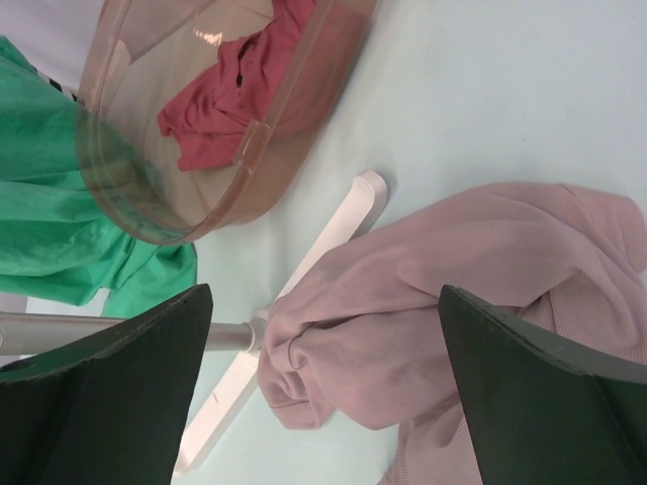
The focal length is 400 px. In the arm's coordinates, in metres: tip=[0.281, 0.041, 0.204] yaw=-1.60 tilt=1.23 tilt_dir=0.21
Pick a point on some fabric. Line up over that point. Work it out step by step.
Fabric: at (553, 255)
Going straight down, the gripper lands at: (465, 319)
Error right in the picture ~ 0.069 m
Error up in the picture ~ 0.029 m
Picture right, in the arm's axes = (cos(yaw), sin(yaw)) = (cos(-1.60), sin(-1.60)) = (-0.029, -1.000)
Picture up, in the arm's axes = (-sin(yaw), cos(yaw)) = (1.000, -0.029)
Move = error right * picture right + error up * picture up = 0.069 * (-0.029, -1.000) + 0.029 * (1.000, -0.029) = (0.027, -0.070) m
Goal = tip + move = (0.281, 0.041) + (0.027, -0.070) = (0.308, -0.029) m
Distance to move = sqrt(0.027**2 + (-0.070)**2) = 0.075 m
Lined up to begin with (within 0.02 m)? 0.075 >= 0.02, so no
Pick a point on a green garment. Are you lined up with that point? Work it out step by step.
Green garment: at (64, 252)
Going straight down, the gripper lands at: (465, 319)
Error right in the picture ~ -0.387 m
Error up in the picture ~ 0.083 m
Picture right, in the arm's axes = (cos(yaw), sin(yaw)) = (cos(-1.60), sin(-1.60)) = (-0.029, -1.000)
Picture up, in the arm's axes = (-sin(yaw), cos(yaw)) = (1.000, -0.029)
Move = error right * picture right + error up * picture up = -0.387 * (-0.029, -1.000) + 0.083 * (1.000, -0.029) = (0.094, 0.385) m
Goal = tip + move = (0.281, 0.041) + (0.094, 0.385) = (0.375, 0.426) m
Distance to move = sqrt(0.094**2 + 0.385**2) = 0.396 m
Lined up (within 0.02 m)? 0.396 >= 0.02, so no
